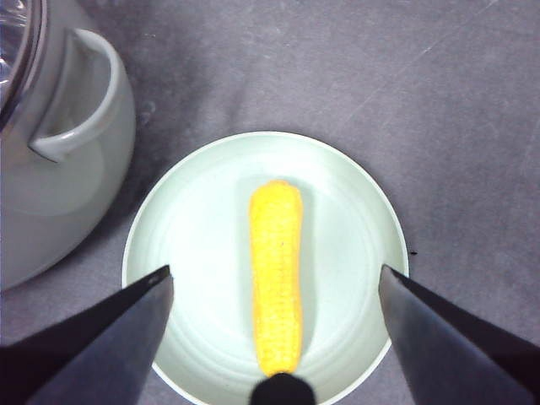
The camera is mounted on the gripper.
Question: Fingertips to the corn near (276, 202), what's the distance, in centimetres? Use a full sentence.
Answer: The separation between the fingertips and the corn measures 13.7 centimeters.

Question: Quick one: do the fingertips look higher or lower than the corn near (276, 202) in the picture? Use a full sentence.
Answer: The fingertips are lower in the picture.

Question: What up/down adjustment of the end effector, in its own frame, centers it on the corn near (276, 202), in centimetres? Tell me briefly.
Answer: Go 2.5 centimeters down.

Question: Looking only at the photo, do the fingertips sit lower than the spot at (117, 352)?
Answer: No.

